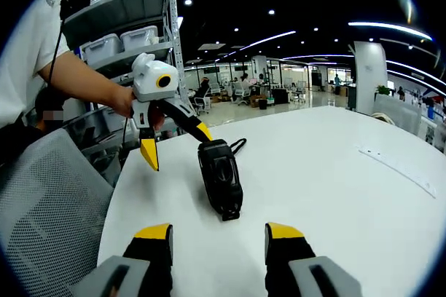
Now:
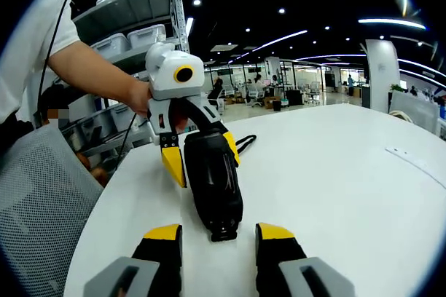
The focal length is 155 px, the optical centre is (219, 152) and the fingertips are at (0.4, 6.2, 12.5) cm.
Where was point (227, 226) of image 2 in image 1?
[232, 209]
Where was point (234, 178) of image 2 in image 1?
[237, 176]
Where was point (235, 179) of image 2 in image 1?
[237, 176]
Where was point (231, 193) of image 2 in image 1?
[234, 186]
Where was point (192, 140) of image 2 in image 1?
[206, 148]
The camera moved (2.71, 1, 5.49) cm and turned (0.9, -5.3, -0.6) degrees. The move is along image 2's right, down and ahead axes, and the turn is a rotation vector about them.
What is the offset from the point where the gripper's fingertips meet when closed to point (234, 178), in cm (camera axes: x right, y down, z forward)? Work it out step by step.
Match in image 1: (237, 176)
Lens distortion: small
Corrected for the turn = (237, 176) rotated by (-0.9, 5.3, 0.6) degrees = (252, 179)
Disparity in x = 252 - 234 = 18 px
Pixels from centre = 252 - 219 = 33 px
Depth = (focal length * move right - pixels from centre * move ahead) / disparity = (155 * 2.71 - 33 * 5.49) / 18 = (420.05 - 181.17) / 18 = 238.88 / 18 = 13.3 cm
Right of the camera = (x - centre x) * depth / focal length = (234 - 219) * 13.3 / 155 = 1.3 cm
Down from the camera = (y - centre y) * depth / focal length = (178 - 152) * 13.3 / 155 = 2.2 cm
From the fingertips = (right, down, depth) - fingertips = (1.3, 2.2, 13.3) - (0.4, 6.2, 12.5) = (0.9, -4.0, 0.8) cm
Between the fingers? no
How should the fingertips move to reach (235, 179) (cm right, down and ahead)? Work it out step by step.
Match in image 1: (237, 176)
Lens distortion: small
Corrected for the turn = (237, 176) rotated by (-0.9, 5.3, 0.6) degrees = (252, 179)
Disparity in x = 252 - 235 = 17 px
Pixels from centre = 252 - 219 = 33 px
Depth = (focal length * move right - pixels from centre * move ahead) / disparity = (155 * 2.71 - 33 * 5.49) / 17 = (420.05 - 181.17) / 17 = 238.88 / 17 = 14.1 cm
Right of the camera = (x - centre x) * depth / focal length = (235 - 219) * 14.1 / 155 = 1.5 cm
Down from the camera = (y - centre y) * depth / focal length = (179 - 152) * 14.1 / 155 = 2.5 cm
From the fingertips = (right, down, depth) - fingertips = (1.5, 2.5, 14.1) - (0.4, 6.2, 12.5) = (1.1, -3.7, 1.6) cm
Between the fingers? no
